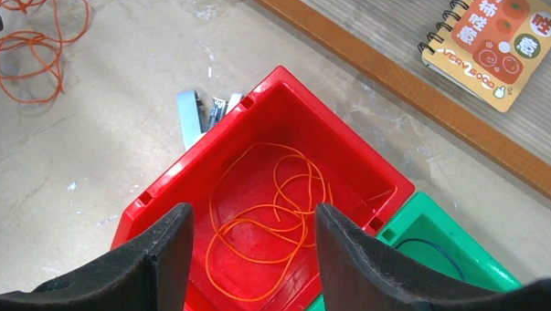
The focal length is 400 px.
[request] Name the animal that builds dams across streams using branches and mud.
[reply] The beaver builds dams from branches and mud.
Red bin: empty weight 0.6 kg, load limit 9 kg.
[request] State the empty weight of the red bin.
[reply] 0.6 kg
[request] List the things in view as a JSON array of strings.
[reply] ["red bin", "green bin", "orange cord in the red bin", "orange cord on the floor", "dark cord in the green bin", "spiral notebook", "light blue and silver object", "brown strip", "black gripper fingers"]
[request] How far away does the notebook at (492, 36) sit from the point where this was shot? No need to be exact.
[reply] About 33 cm from the camera.
[request] Need depth of the red bin at (201, 149) from the camera. No need to be exact.
[reply] Maybe 25 cm.
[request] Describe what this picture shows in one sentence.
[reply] A black two-fingered gripper is positioned over a red bin holding a tangled orange cord, with a green bin beside it and a spiral notebook nearby.
[request] Length of the straight line joining the point at (122, 126) and the notebook at (492, 36)? No need to be exact.
[reply] Somewhere around 31 cm.
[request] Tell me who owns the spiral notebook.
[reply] I can't tell from the photo who owns it.
